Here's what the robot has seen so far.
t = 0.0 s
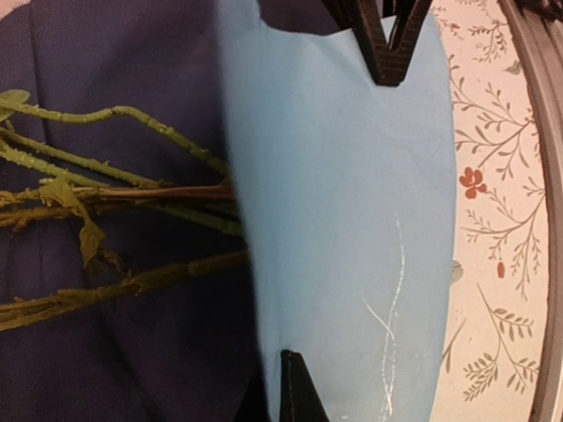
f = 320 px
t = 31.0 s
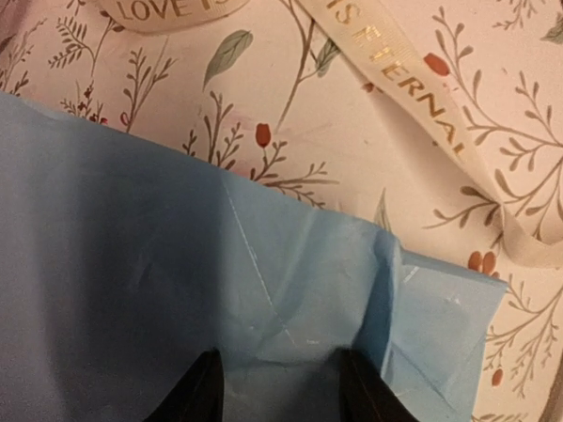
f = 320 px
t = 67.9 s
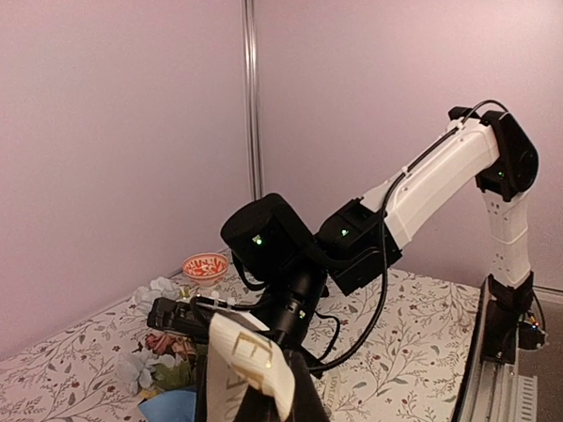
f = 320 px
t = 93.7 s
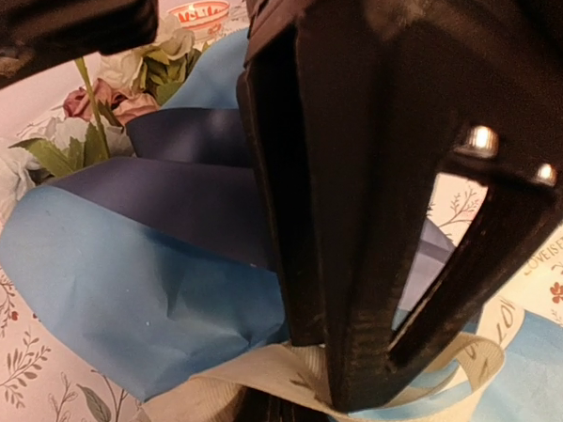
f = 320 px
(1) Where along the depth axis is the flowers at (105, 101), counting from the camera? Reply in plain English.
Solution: It's 200 millimeters away.
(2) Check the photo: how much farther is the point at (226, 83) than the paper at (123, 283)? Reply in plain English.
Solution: The gap is 44 millimeters.
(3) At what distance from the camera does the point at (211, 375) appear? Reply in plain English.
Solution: The depth is 70 millimeters.
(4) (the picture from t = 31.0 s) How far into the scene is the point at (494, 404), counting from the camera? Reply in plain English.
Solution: It's about 101 millimeters away.
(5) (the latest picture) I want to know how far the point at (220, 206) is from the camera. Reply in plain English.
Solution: Looks like 102 millimeters.
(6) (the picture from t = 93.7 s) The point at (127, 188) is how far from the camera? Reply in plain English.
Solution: The depth is 96 millimeters.
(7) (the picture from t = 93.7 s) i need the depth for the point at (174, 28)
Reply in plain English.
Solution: I'd say 191 millimeters.
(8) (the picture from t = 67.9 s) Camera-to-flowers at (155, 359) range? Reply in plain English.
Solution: Estimated at 403 millimeters.
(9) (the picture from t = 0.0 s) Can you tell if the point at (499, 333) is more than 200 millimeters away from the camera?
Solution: nope
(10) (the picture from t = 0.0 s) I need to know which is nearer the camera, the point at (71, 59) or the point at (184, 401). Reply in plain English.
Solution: The point at (184, 401) sits closer.
